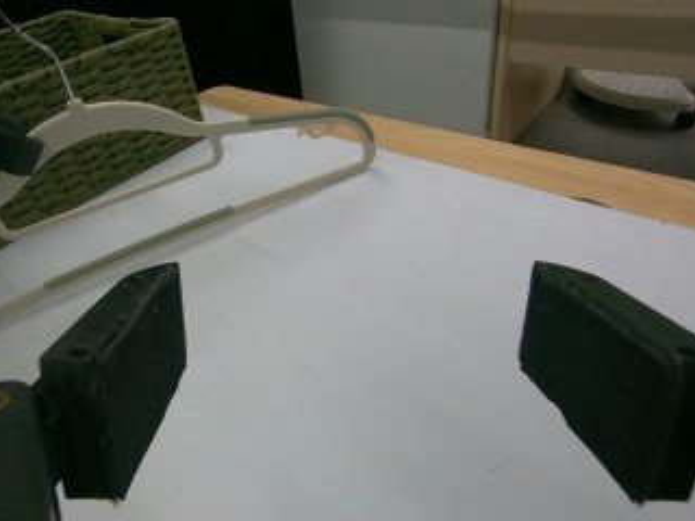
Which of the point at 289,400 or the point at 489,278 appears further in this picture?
the point at 489,278

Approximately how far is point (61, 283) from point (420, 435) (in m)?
0.277

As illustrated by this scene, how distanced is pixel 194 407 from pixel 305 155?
279 millimetres

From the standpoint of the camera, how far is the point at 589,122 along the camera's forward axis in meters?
1.685

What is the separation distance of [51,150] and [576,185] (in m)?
0.389

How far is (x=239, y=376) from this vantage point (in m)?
0.263

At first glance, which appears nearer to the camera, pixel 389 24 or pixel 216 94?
pixel 216 94

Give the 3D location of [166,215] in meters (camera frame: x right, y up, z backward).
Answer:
(-0.158, 0.039, -0.400)

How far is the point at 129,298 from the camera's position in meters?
0.079

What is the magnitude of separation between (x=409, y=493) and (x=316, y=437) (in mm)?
51

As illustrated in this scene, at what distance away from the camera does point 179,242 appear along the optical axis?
0.368m

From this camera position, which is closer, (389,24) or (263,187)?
(263,187)

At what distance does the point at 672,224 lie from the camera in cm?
32.4

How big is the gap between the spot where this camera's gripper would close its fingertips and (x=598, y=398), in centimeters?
5.4

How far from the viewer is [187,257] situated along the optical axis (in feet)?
1.152

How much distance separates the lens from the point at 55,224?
37.8 cm

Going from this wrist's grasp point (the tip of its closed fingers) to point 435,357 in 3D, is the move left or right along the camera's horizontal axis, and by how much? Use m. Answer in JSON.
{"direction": "right", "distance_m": 0.047}

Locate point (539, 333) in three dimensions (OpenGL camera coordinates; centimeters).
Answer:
(3.8, -1.5, -9.7)

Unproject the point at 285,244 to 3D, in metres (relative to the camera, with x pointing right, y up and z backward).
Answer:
(-0.047, 0.012, -0.352)

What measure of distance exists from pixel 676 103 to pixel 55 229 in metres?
1.766

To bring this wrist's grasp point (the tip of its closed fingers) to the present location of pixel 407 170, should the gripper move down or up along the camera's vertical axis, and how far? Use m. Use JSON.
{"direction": "up", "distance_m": 0.084}

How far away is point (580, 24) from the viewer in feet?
4.025

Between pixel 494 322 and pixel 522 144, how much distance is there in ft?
4.933

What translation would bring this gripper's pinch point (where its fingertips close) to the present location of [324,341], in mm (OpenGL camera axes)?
(-14, -41, -165)

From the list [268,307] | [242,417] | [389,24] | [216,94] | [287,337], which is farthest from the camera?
[389,24]

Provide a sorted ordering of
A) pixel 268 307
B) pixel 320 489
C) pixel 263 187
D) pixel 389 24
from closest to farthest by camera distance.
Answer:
pixel 320 489 < pixel 268 307 < pixel 263 187 < pixel 389 24

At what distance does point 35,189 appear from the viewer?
394 millimetres
